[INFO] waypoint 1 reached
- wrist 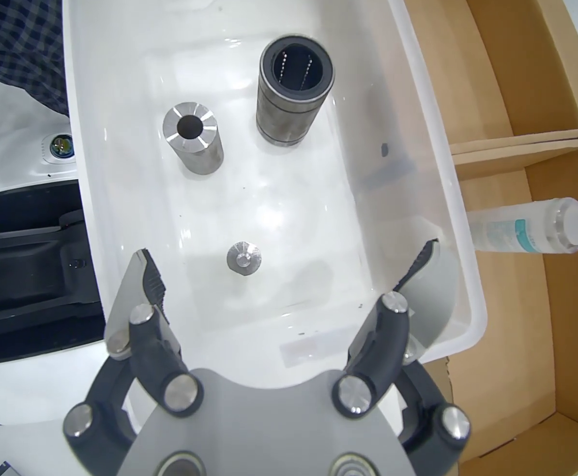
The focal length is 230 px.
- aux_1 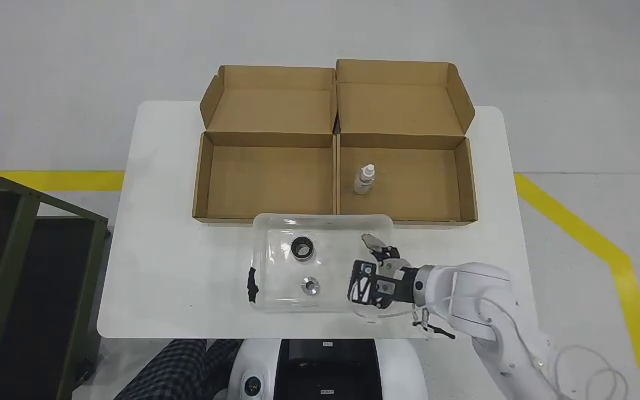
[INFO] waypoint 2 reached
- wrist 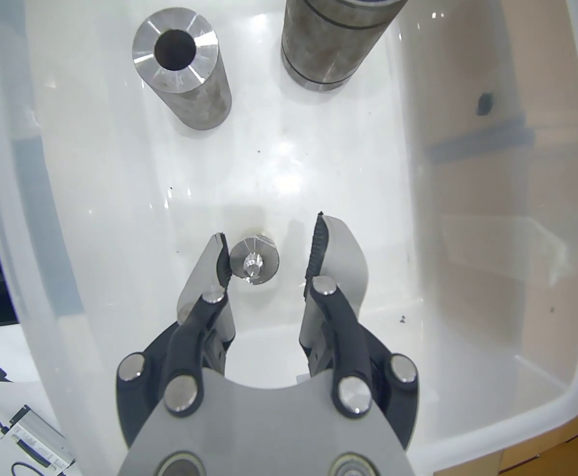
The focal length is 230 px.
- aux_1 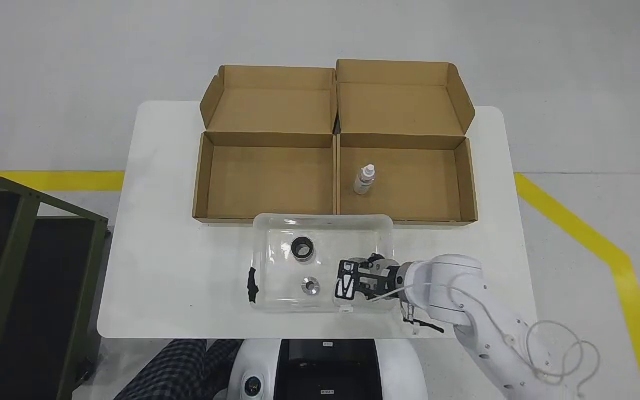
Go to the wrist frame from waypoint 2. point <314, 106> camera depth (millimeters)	148
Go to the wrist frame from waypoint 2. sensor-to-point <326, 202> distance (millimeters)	158
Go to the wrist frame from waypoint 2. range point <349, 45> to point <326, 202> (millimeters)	86
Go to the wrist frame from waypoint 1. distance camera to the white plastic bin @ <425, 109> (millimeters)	133
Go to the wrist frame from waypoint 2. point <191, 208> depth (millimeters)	149
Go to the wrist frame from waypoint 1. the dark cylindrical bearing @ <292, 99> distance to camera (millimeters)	147
